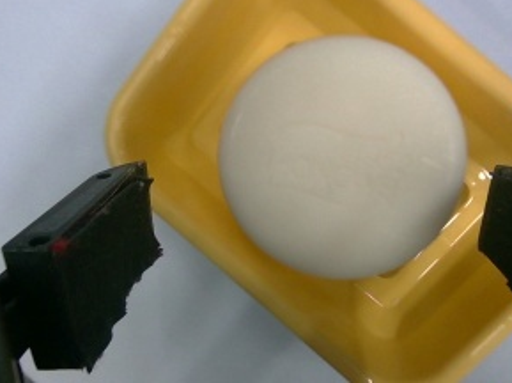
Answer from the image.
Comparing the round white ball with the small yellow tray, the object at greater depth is the small yellow tray.
